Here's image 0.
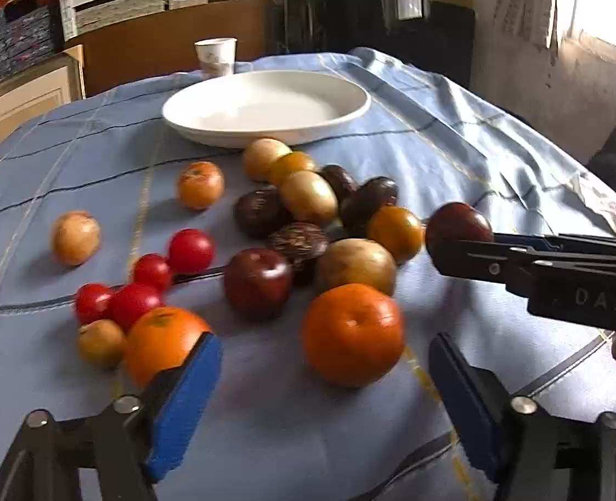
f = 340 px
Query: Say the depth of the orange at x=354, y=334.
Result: 137 mm
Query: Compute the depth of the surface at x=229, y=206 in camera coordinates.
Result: 274 mm
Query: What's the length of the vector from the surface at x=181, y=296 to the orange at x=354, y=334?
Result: 121 mm
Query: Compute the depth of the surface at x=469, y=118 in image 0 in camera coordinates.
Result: 434 mm
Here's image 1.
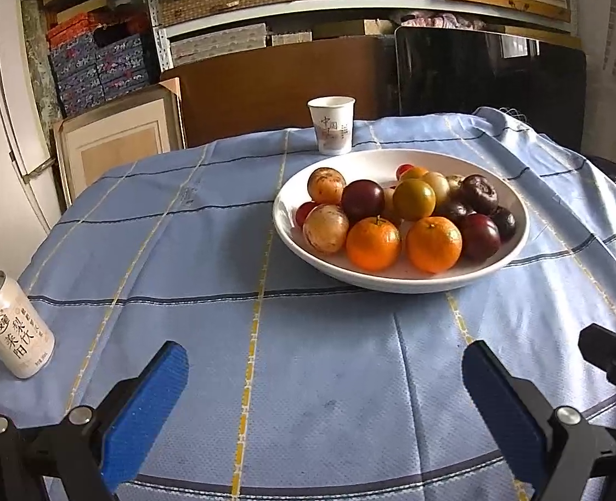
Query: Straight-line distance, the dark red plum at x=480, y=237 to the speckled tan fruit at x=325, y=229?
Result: 134 mm
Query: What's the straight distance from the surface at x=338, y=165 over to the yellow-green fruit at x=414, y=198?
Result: 164 mm
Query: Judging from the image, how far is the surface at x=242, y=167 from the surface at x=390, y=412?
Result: 445 mm
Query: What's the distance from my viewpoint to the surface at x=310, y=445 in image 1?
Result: 181 mm
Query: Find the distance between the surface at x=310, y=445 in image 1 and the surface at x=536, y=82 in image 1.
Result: 1583 mm
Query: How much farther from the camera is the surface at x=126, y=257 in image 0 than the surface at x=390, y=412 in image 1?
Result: 39 mm
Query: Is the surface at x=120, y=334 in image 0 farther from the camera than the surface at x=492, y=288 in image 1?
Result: No
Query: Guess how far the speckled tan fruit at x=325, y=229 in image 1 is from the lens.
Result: 285 mm
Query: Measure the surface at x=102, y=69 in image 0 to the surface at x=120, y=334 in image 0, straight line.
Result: 1412 mm
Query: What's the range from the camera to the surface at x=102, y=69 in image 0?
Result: 1058 mm
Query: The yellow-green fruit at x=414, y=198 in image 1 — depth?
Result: 274 mm
